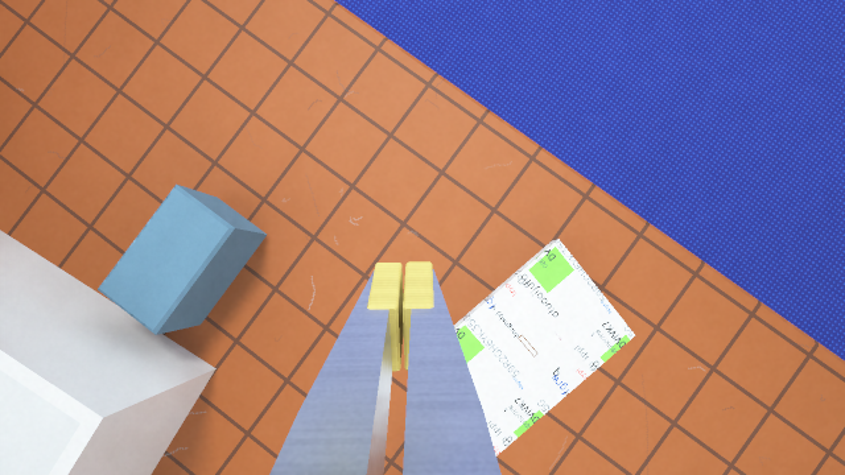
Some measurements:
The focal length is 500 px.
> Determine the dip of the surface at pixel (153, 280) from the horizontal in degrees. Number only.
0
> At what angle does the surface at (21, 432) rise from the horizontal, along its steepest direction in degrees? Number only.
0
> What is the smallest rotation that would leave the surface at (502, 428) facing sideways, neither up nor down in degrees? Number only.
75
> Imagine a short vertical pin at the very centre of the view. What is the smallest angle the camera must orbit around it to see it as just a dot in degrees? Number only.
4
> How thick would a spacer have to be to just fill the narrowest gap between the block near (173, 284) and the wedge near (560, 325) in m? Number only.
0.090
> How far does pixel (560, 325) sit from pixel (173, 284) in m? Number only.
0.162
